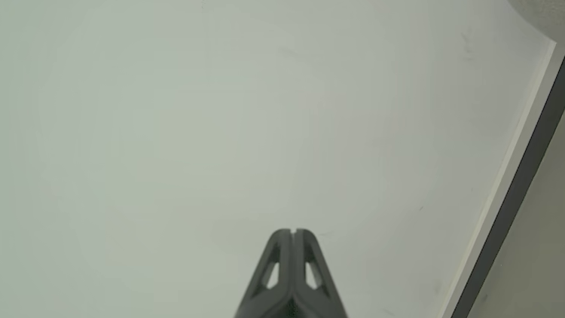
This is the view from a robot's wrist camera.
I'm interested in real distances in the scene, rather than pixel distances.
> If I drew a straight line from point (220,30) to point (201,227), how long would it be? No need to be exact.
That's roughly 352 mm.
> Please tell me the depth of point (291,71) as seen from the camera. No need to be exact.
About 601 mm.
> Find which of point (220,30) and point (201,227) lies farther from the camera.
I'd go with point (201,227).
> Range to point (264,181)? No need to be exact.
Maybe 673 mm.
